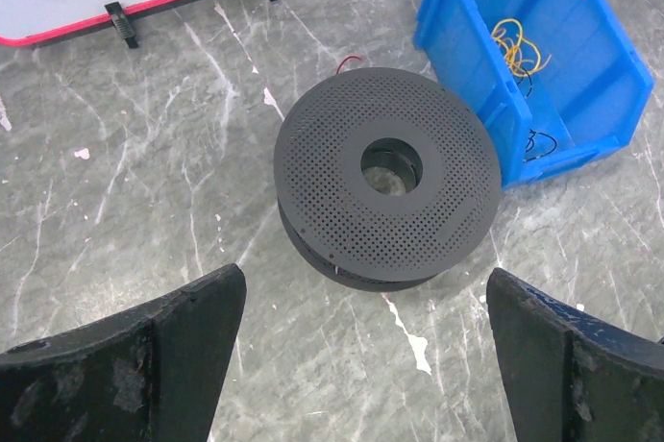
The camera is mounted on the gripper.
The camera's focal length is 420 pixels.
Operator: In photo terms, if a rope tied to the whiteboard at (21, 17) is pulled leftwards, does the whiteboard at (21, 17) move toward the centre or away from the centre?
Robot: away from the centre
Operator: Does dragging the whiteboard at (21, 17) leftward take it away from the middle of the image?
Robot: yes
